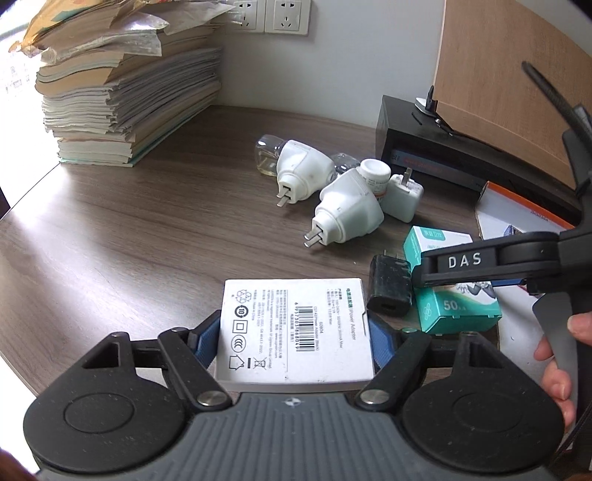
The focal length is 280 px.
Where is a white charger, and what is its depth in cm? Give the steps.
Pixel: (348, 212)
Opposite edges: (304, 235), (373, 193)
Apparent size = sqrt((373 - 304)^2 + (235 - 193)^2) = 81 px
Actual size ≈ 7.3 cm
Distance from the camera = focal length * actual size / apparent size = 280 * 7.3 / 81 = 25.2 cm
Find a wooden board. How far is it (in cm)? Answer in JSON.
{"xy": [485, 97], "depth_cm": 28.1}
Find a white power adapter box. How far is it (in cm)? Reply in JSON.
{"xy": [288, 335], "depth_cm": 12.5}
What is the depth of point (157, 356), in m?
0.09
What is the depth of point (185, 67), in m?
0.36
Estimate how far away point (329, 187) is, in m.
0.24
